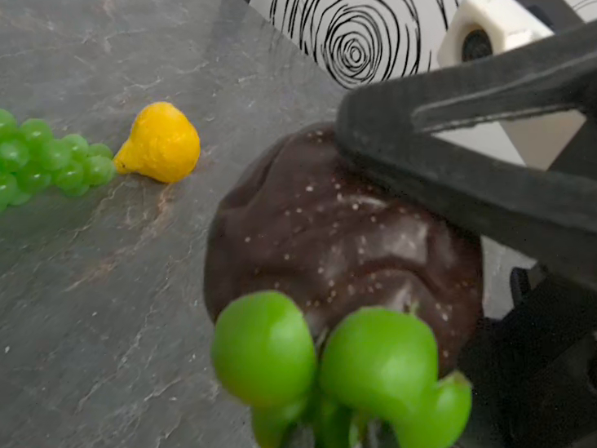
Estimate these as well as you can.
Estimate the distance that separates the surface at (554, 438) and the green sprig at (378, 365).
Around 84 millimeters

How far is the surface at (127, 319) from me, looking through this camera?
Around 346 millimeters

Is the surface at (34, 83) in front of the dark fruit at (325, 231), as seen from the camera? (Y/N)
N

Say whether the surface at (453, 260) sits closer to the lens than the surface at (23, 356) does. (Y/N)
Y

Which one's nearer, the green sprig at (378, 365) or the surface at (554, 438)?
The green sprig at (378, 365)

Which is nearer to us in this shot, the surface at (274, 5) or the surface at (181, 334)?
The surface at (181, 334)

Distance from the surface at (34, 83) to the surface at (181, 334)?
Around 241 millimeters

